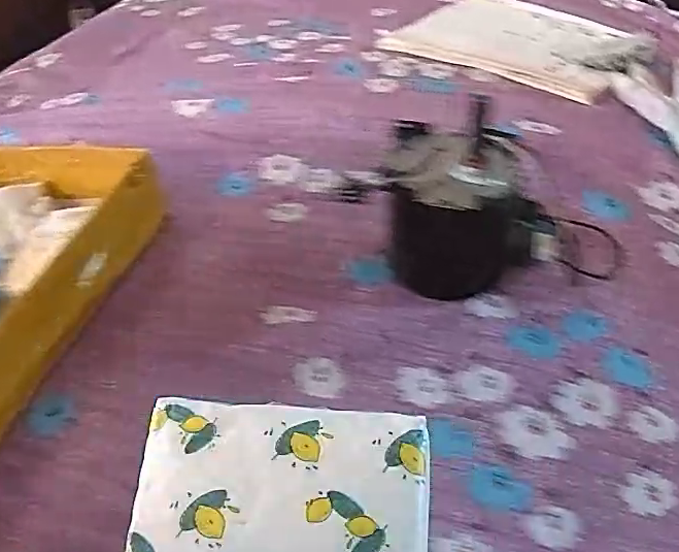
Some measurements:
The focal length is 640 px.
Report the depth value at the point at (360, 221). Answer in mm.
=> 325 millimeters.
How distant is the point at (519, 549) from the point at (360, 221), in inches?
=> Around 7.3 inches, point to point.
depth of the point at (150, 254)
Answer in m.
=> The camera is 0.319 meters from the point at (150, 254).
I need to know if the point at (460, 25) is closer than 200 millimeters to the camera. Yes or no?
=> No
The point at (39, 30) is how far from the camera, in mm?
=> 1523 millimeters.
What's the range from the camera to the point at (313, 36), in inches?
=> That's 21.9 inches.
